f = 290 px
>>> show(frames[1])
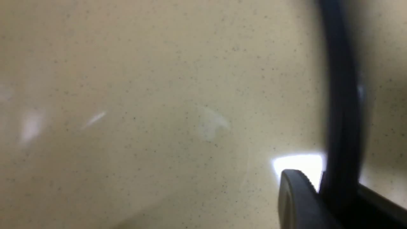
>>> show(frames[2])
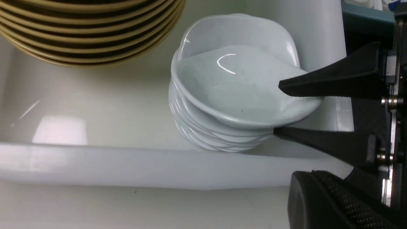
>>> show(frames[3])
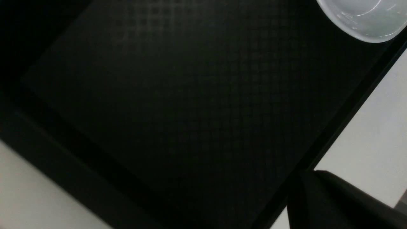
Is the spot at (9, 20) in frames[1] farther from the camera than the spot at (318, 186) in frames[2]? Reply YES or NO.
YES
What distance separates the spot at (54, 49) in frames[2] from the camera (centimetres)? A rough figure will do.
26 cm
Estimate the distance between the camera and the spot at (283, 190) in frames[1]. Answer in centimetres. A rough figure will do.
11 cm
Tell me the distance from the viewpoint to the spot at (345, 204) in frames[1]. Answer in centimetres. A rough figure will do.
9 cm
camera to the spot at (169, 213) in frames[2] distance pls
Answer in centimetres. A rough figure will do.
35 cm
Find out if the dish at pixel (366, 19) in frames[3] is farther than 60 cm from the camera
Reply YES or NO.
NO
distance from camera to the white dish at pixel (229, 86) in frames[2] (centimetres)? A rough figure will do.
27 cm
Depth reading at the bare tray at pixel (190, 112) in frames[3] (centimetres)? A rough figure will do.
28 cm
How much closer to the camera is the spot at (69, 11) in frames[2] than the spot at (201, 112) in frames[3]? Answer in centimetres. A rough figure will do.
6 cm
